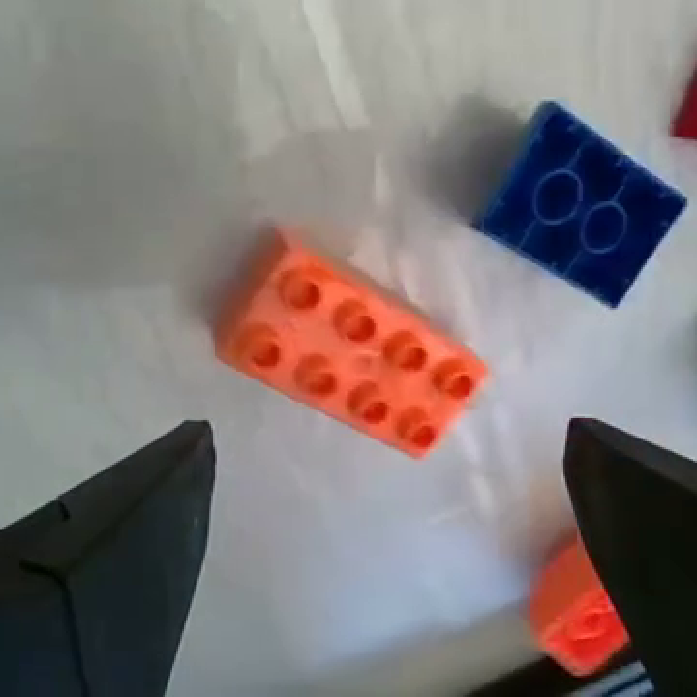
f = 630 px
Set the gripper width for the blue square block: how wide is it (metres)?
I'd estimate 0.031 meters.
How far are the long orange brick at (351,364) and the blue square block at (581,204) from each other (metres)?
Looks like 0.067 meters.
